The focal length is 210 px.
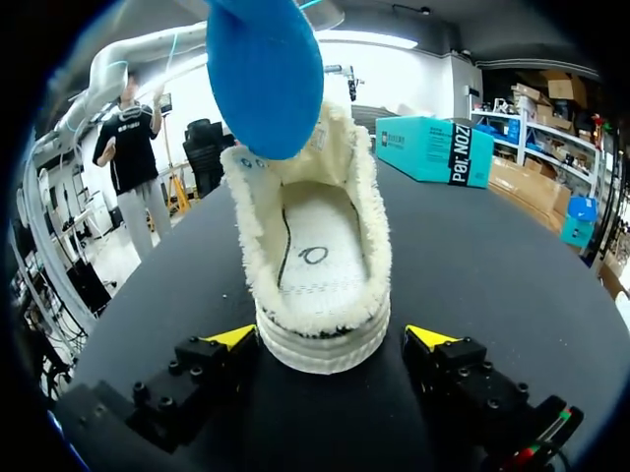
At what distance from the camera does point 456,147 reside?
13.78 inches

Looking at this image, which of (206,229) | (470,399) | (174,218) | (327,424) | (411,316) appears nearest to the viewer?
(470,399)

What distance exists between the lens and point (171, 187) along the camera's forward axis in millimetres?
2513

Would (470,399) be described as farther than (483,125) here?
No

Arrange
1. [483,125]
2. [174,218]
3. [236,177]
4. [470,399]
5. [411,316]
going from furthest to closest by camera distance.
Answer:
[174,218], [483,125], [411,316], [236,177], [470,399]

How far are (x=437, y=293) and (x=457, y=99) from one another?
3767 millimetres

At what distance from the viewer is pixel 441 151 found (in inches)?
14.10

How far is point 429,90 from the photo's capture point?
88.43 inches

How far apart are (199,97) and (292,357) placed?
3.855 metres

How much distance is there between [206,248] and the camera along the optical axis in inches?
8.08

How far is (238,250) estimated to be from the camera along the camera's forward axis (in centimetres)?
19.8

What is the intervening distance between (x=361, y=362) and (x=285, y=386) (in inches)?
1.69

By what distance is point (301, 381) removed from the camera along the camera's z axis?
9.2 cm

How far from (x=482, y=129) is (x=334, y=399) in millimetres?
3261

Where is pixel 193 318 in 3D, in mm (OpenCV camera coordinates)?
(-101, 50, 125)

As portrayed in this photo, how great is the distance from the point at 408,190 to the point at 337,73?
1.693 m

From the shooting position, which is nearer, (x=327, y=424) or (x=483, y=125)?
(x=327, y=424)

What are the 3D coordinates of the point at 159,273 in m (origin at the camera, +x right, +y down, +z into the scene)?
(-0.181, 0.025, 0.167)

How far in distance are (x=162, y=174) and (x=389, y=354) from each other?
339.1 centimetres

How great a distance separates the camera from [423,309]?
128 millimetres

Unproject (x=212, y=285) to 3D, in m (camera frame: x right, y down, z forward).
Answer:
(-0.099, 0.030, 0.154)

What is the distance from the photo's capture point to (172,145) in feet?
7.721

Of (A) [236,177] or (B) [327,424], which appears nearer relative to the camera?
(B) [327,424]
